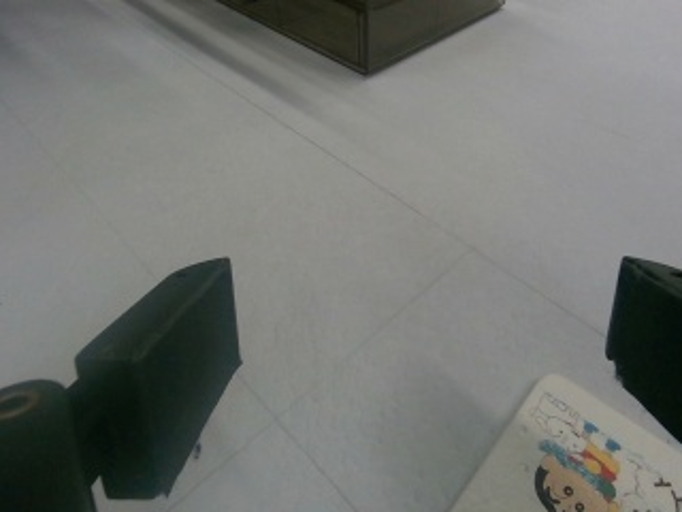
**whether the point at (x=297, y=214) is farther from the viewer than the small printed cartoon card at (x=595, y=466)
(Y/N)**
Y

**Estimate the real-world distance between the small printed cartoon card at (x=595, y=466) and the point at (x=297, y=214). Report lengths in cm. Just the number.**
13.4

**Which sits closer to the camera, the point at (x=173, y=417) or the point at (x=606, y=257), in this frame?**
point at (x=173, y=417)

**Depth reading at the point at (x=367, y=286) (cm)? Just the number.**
16.5

**Tell which is farther away: the point at (x=231, y=210) or the point at (x=60, y=378).**
point at (x=231, y=210)

**Depth to the point at (x=327, y=135), please. Report lengths in cm. Just the number.**
22.4

**In three-dimensional space, how far apart are the point at (x=606, y=257) and the point at (x=367, y=286) (cm)? Just the number.**
9.1

